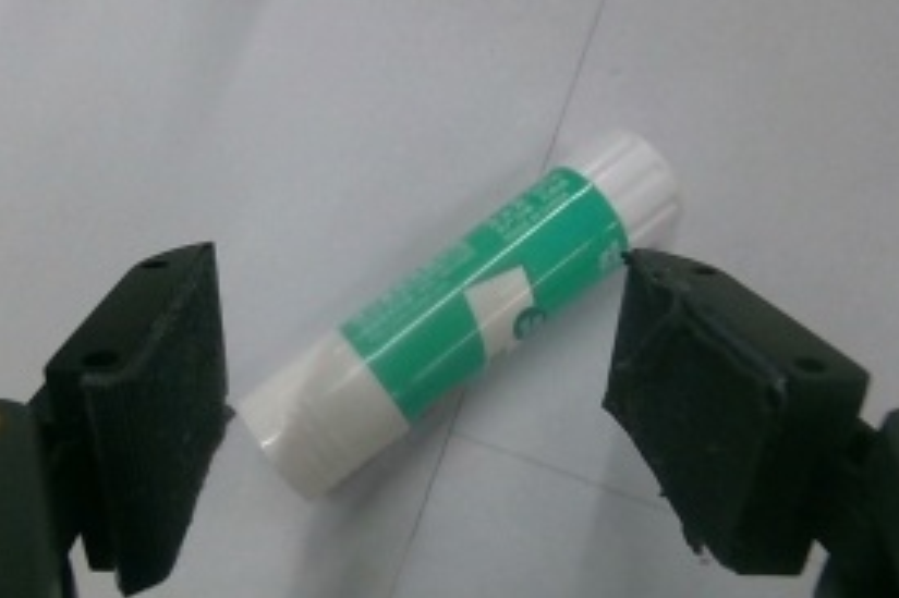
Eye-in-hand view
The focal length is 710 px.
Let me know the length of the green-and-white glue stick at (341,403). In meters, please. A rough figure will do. 0.09 meters end to end.
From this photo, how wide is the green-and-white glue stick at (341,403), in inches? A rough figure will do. I'd put it at 1 inch.
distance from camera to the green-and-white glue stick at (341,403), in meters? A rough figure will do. I'd say 0.14 meters.
